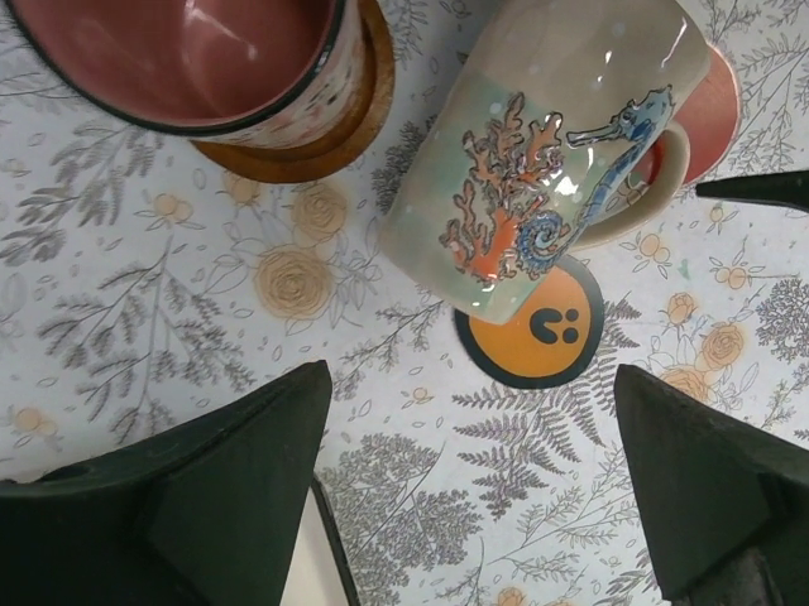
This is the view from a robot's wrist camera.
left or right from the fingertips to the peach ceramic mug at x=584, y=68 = Right
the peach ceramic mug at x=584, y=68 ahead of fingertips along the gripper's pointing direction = 11 cm
